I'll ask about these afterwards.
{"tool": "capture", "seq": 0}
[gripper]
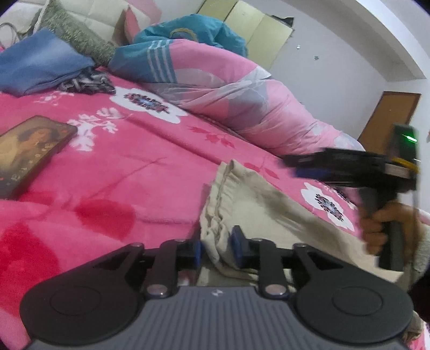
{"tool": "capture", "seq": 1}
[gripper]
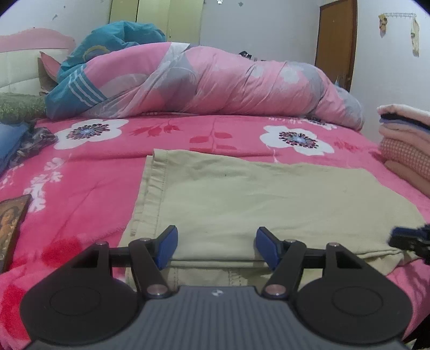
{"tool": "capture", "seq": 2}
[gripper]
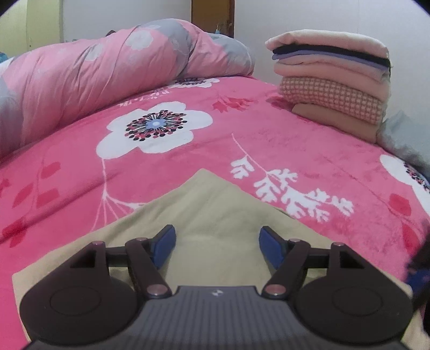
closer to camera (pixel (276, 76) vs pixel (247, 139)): pixel (247, 139)
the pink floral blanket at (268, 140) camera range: 33.9 centimeters
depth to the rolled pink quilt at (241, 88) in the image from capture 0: 58.5 centimeters
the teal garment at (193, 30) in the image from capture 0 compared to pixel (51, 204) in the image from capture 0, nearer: pixel (51, 204) in the image from capture 0
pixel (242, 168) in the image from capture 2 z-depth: 26.5 centimeters
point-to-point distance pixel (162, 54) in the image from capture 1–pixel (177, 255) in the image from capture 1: 65.2 centimeters
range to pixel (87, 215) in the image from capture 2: 20.0 centimeters
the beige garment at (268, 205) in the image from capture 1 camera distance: 21.7 centimeters
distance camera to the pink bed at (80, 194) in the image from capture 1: 23.5 centimeters
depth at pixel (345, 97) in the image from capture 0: 216.4 centimeters
